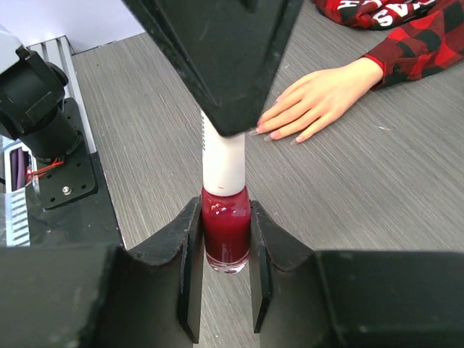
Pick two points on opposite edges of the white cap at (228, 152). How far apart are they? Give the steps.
True size ≈ 1.5 cm
Opposite edges: (202, 154), (244, 152)
Apparent size = √((244 - 202)² + (154 - 152)²) = 42 px
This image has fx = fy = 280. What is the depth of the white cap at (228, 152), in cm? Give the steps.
Distance from the camera = focal length × true size / apparent size = 280 × 1.5 / 42 = 10.0 cm
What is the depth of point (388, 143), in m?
0.379
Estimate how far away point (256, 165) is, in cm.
37.4
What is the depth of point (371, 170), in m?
0.359
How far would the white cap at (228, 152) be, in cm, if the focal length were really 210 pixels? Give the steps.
Distance from the camera = focal length × true size / apparent size = 210 × 1.5 / 42 = 7.5 cm
